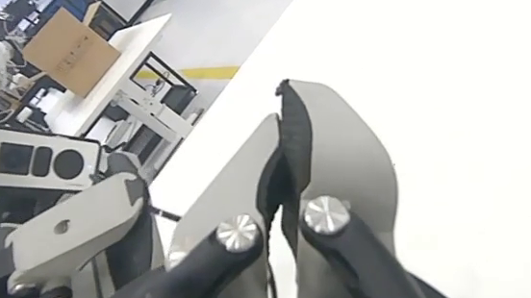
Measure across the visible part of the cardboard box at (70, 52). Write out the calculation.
True size: about 22.4 cm
Endpoints: (51, 76), (91, 28)
Size in the image = sqrt((91 - 51)^2 + (76 - 28)^2) = 62 px
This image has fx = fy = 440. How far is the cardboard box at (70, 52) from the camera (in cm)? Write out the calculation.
Depth = focal length * true size / size in the image = 440 * 22.4 / 62 = 159.0 cm
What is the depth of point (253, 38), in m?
2.598
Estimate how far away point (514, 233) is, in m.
0.242
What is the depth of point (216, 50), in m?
2.895
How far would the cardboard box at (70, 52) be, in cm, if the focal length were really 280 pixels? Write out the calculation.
Depth = focal length * true size / size in the image = 280 * 22.4 / 62 = 101.2 cm
